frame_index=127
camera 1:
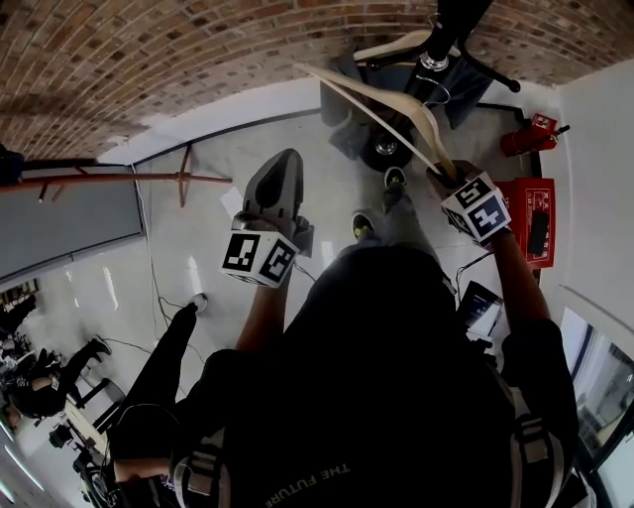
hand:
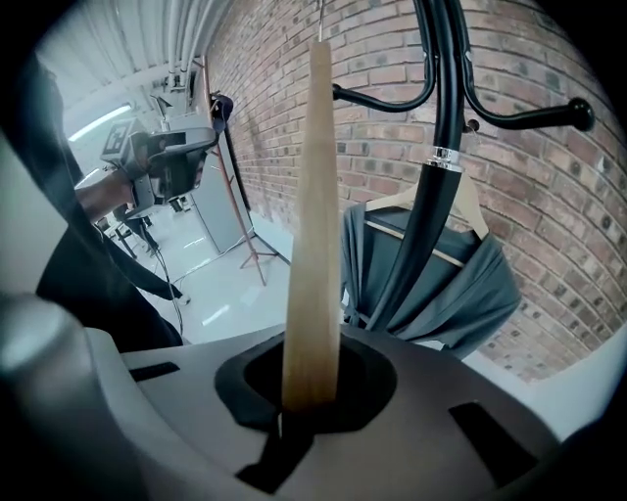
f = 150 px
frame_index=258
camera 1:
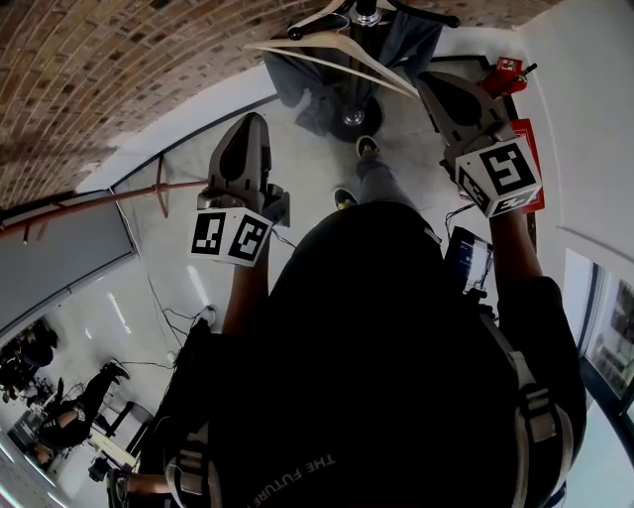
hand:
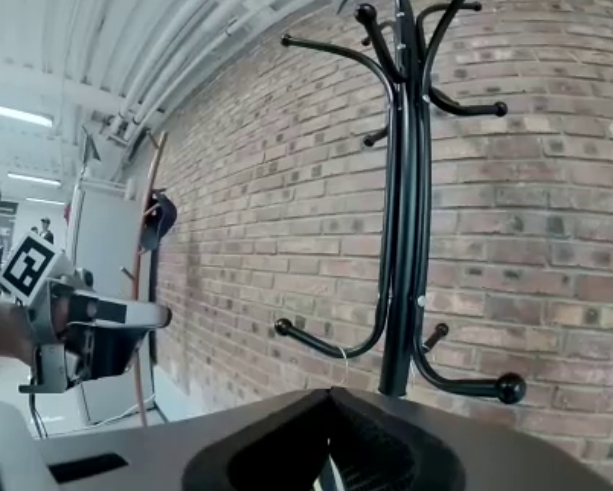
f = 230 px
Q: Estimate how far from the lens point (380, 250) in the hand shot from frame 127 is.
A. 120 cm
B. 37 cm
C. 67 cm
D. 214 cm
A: B
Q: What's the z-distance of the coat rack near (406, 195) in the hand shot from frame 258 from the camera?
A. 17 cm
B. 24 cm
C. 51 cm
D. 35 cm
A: B
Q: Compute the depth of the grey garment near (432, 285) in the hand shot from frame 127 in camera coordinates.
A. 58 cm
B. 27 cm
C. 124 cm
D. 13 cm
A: B
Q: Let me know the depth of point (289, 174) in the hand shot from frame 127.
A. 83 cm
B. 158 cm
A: A
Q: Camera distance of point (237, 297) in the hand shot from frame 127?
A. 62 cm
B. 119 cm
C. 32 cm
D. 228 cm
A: B
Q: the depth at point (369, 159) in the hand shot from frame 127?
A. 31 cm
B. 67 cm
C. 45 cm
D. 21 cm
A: C
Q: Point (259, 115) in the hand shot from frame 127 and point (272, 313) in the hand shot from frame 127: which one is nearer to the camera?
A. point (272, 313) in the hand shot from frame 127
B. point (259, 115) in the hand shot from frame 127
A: B
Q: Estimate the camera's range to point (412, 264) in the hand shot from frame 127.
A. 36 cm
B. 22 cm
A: B
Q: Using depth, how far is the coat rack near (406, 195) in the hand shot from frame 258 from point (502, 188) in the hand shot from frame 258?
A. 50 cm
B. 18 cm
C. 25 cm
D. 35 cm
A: D
